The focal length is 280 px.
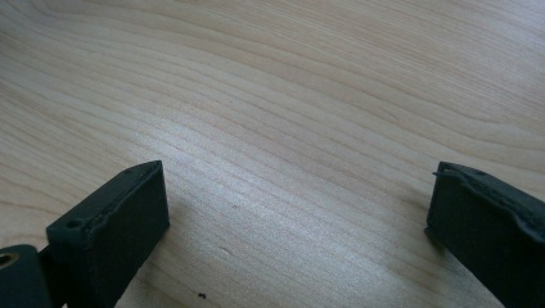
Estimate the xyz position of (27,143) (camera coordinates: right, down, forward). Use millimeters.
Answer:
(-98, -5, 111)

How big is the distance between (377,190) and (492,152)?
0.167ft

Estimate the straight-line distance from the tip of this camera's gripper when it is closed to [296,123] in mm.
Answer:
21

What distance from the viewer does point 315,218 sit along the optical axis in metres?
0.097

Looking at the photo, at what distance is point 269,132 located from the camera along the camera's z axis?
113 mm

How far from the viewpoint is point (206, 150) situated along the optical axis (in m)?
0.109

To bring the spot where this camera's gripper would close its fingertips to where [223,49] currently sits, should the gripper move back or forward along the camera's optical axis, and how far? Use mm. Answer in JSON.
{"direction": "forward", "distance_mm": 22}

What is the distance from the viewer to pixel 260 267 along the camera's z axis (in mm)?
90

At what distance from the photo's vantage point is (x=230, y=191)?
0.335 feet

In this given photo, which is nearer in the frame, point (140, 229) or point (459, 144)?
point (140, 229)

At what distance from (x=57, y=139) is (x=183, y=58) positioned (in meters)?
0.063

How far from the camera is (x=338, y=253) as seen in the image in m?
0.092

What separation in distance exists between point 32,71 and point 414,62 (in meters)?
0.178

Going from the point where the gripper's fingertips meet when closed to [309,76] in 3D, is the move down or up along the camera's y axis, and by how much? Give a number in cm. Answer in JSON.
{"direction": "up", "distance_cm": 4.4}

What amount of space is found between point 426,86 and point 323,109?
4.9 centimetres

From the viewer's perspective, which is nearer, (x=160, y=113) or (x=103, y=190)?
(x=103, y=190)

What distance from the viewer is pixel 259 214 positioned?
98 mm

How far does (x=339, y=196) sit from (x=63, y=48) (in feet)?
0.482

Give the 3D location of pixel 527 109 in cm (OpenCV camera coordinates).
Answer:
(10.9, -1.9, 11.8)

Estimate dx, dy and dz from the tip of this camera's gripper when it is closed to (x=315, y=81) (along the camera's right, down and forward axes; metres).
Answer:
(0.011, -0.041, 0.013)

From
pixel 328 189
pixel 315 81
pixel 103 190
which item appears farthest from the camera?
pixel 315 81

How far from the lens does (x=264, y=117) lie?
0.382 ft

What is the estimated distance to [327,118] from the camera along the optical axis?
0.116 meters

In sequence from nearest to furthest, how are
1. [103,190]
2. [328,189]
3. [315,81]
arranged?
[103,190] < [328,189] < [315,81]

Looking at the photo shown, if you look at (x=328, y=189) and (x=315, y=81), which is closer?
(x=328, y=189)

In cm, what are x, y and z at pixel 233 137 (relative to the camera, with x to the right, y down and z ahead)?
(-1.5, -0.7, 11.2)
